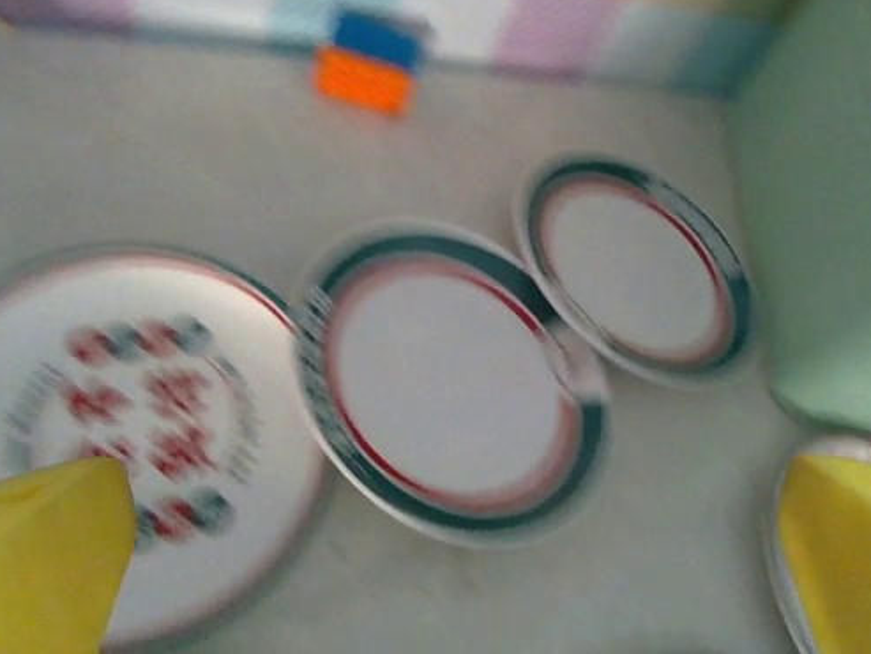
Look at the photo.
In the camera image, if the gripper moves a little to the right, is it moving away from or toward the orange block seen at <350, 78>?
away from
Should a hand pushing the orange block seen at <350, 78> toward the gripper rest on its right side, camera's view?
no
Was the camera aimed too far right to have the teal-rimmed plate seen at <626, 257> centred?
no
